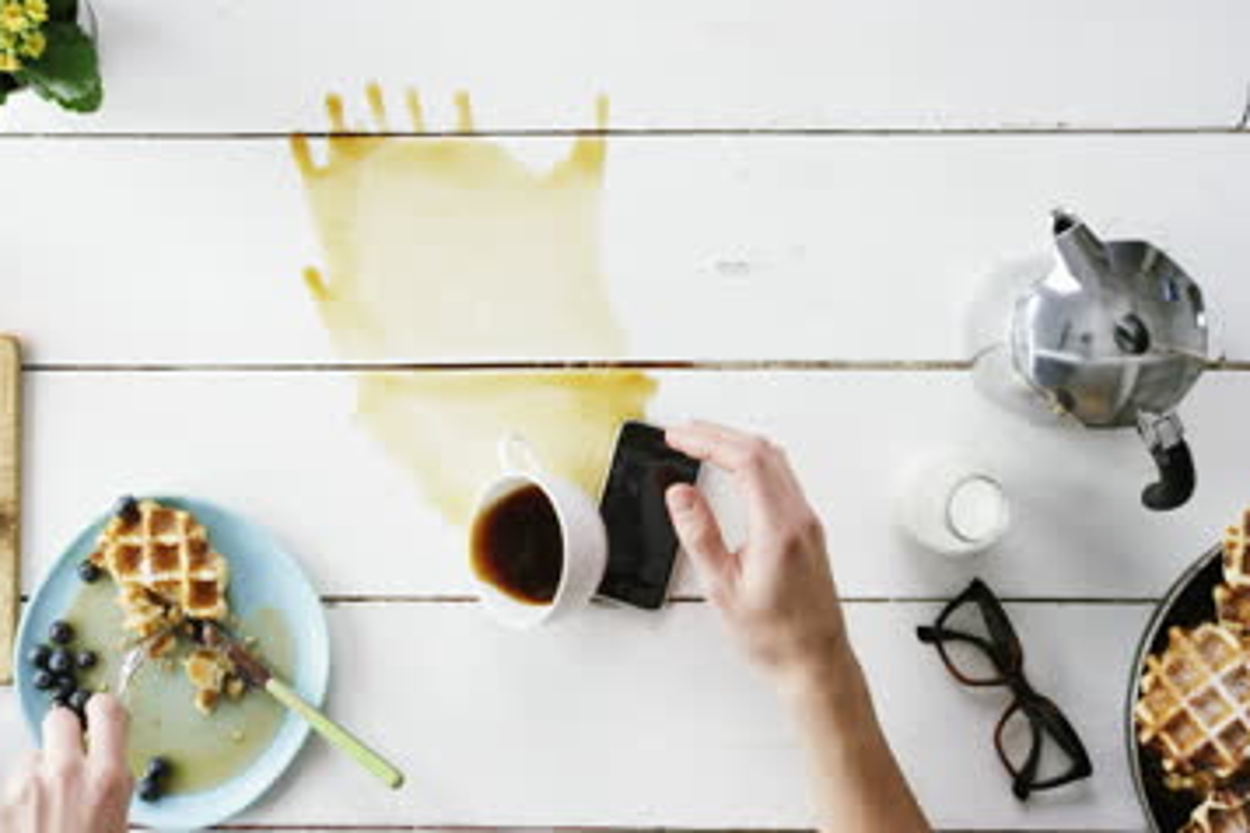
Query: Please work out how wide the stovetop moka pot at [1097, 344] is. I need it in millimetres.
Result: About 161 millimetres
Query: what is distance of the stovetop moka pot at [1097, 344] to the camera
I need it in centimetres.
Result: About 116.4 centimetres
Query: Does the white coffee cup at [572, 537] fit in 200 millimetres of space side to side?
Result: Yes
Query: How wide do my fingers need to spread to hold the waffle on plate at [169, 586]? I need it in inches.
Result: About 2.8 inches
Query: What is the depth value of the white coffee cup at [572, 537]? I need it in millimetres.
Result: About 1217 millimetres
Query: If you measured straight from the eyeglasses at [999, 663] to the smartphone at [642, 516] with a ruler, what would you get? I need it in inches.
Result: About 9.5 inches
